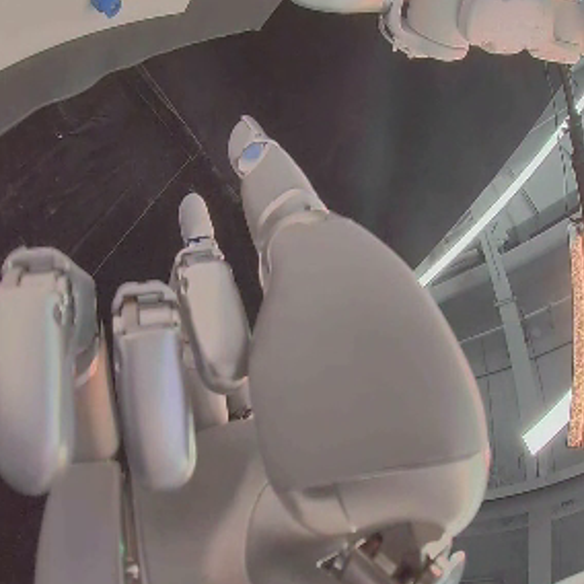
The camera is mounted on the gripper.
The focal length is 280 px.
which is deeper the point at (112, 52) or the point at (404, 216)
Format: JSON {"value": "point at (404, 216)"}
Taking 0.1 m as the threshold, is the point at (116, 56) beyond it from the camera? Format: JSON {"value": true}
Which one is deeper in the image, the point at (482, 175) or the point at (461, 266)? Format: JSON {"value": "point at (461, 266)"}
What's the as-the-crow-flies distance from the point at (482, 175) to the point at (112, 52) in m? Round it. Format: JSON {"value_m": 1.25}
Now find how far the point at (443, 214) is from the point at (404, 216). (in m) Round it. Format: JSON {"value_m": 0.18}
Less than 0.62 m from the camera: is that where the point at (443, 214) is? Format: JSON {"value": false}
